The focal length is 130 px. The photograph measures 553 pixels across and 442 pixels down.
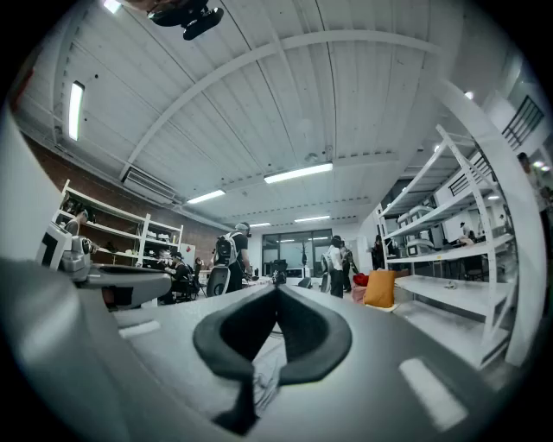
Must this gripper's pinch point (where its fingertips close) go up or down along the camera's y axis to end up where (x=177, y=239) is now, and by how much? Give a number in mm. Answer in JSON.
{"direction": "down", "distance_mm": 498}

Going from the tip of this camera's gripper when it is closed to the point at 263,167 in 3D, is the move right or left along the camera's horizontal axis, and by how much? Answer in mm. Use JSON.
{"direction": "left", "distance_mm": 283}

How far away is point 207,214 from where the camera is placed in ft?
15.858

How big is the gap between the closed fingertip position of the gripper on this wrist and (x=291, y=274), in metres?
6.120

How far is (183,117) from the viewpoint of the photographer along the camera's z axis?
1.322 metres

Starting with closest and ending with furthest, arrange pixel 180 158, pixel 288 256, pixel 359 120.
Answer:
pixel 359 120
pixel 180 158
pixel 288 256

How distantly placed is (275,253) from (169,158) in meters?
5.311

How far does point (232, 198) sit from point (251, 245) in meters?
3.004

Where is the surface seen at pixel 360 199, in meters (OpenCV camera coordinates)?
(2.688, -0.681, 3.789)

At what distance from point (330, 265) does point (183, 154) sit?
12.311 ft

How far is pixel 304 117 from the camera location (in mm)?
1507

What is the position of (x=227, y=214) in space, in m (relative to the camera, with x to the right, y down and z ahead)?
(-2.008, -0.246, 4.964)

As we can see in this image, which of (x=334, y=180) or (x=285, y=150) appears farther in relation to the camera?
(x=334, y=180)

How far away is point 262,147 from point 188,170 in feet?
5.719

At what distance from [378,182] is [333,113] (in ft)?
7.860

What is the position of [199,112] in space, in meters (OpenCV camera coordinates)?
(-1.086, -1.489, 1.310)

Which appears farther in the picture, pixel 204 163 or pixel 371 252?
pixel 371 252

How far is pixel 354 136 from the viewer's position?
5.634 feet

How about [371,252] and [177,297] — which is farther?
[371,252]

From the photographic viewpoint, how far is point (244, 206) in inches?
170.91

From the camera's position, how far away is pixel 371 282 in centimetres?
150.5

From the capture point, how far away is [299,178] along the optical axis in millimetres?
2887

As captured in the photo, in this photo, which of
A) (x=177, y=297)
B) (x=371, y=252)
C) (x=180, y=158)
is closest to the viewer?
(x=180, y=158)

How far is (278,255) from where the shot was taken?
19.452 feet

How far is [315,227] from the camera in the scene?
580.8cm

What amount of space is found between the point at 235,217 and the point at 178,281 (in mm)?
3224

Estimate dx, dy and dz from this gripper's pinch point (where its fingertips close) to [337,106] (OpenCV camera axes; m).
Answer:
(0.789, -1.563, 1.188)
